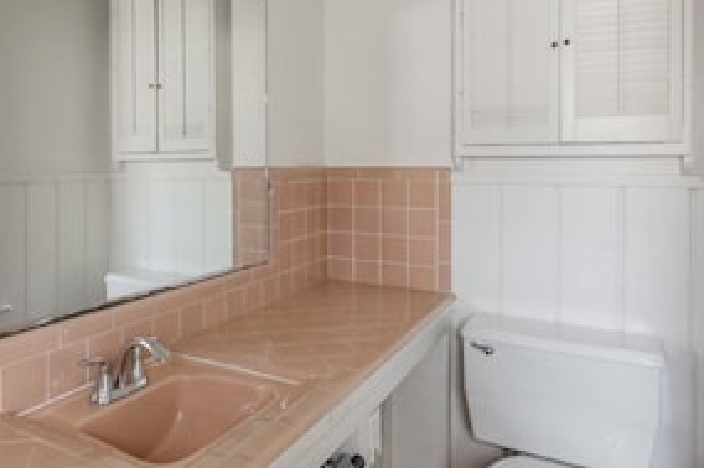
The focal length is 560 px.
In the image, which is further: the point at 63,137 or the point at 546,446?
the point at 546,446

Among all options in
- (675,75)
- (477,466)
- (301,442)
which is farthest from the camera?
(477,466)

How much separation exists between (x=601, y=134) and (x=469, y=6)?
2.06 ft

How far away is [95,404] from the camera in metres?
1.13

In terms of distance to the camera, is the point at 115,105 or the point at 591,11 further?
the point at 591,11

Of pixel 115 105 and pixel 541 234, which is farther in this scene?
pixel 541 234

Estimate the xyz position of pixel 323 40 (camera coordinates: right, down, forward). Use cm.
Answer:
(-14, -82, 228)

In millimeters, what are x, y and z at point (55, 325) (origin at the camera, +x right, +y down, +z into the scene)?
(-632, 189, 1118)

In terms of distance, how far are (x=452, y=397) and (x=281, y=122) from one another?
118 cm

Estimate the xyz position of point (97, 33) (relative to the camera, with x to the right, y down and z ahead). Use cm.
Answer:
(-63, -50, 124)

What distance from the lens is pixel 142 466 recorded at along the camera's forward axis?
0.89m

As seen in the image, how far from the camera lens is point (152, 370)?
1.33 m

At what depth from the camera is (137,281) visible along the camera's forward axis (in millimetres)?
1395

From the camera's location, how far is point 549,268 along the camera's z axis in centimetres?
211

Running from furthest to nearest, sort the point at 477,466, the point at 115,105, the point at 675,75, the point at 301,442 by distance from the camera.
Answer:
1. the point at 477,466
2. the point at 675,75
3. the point at 115,105
4. the point at 301,442

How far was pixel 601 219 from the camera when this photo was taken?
6.68ft

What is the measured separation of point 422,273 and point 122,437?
1329mm

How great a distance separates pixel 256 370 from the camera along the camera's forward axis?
1363mm

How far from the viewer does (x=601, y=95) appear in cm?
196

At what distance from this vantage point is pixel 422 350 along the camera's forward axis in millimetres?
1913

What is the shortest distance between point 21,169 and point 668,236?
6.16 feet

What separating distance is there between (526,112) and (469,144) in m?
0.22

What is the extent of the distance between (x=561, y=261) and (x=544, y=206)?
0.19 m
